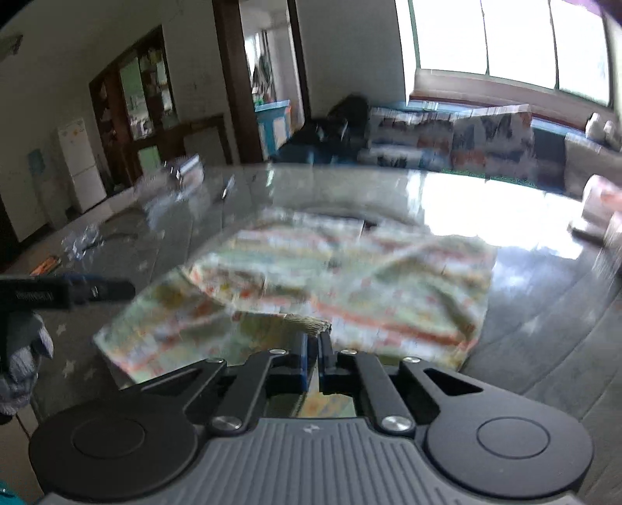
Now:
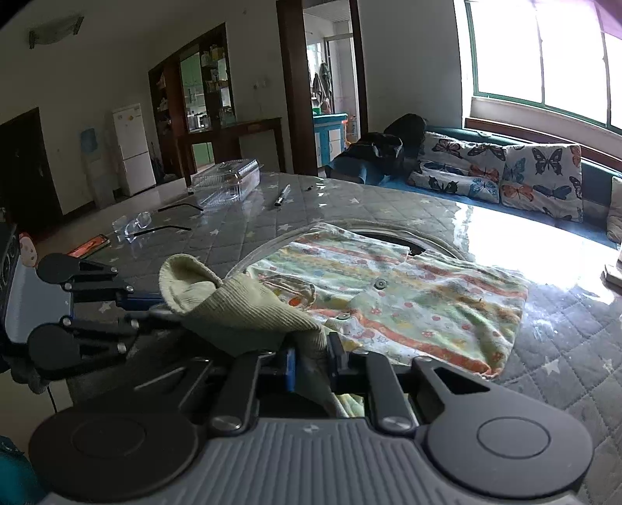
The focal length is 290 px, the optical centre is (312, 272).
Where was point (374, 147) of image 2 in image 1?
[319, 130]
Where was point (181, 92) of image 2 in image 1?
[123, 100]
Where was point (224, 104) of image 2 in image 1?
[166, 106]
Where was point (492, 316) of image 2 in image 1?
[459, 285]
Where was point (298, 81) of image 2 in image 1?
[238, 75]
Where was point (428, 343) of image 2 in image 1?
[392, 322]
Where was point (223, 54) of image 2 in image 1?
[162, 57]
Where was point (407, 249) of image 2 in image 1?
[360, 226]
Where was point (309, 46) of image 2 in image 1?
[247, 39]
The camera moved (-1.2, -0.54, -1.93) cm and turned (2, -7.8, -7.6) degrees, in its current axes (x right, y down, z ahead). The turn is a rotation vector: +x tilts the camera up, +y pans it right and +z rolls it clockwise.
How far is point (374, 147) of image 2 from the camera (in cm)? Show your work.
Match in image 1: (319, 130)
Lens distortion: too large to triangulate
Depth by eye ≈ 152.9 cm
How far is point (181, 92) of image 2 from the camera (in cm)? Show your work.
Match in image 1: (123, 100)
Lens distortion: too large to triangulate
Depth by eye ≈ 420.3 cm
